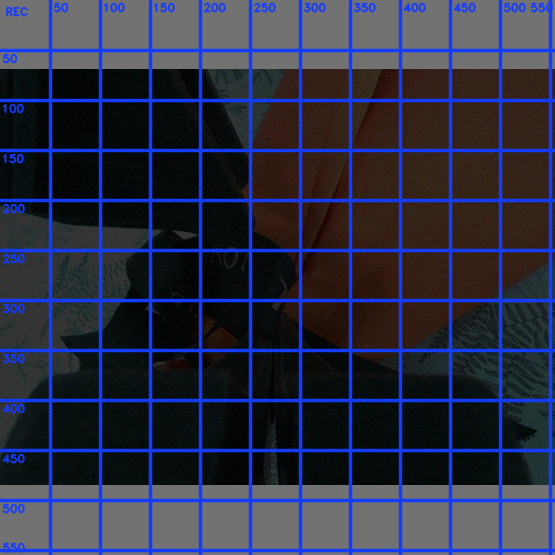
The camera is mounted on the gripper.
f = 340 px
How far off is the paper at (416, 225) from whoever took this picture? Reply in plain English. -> In this image, the depth of the paper at (416, 225) is roughly 15.5 cm.
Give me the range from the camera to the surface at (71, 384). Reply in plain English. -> In this image, the depth of the surface at (71, 384) is roughly 3.4 cm.
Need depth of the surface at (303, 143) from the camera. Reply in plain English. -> From the viewpoint of this photo, the surface at (303, 143) is 19.2 cm away.
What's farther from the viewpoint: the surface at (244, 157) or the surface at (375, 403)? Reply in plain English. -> Ranking the surface at (244, 157) and the surface at (375, 403) by depth, the farther comes out as the surface at (244, 157).
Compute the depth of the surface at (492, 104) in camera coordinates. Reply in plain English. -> Seen from the camera, the surface at (492, 104) lies at a depth of 16.3 cm.
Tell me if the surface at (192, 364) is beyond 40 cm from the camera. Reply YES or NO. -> NO
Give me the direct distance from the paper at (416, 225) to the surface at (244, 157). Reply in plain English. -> The distance of the paper at (416, 225) from the surface at (244, 157) is about 8.7 cm.
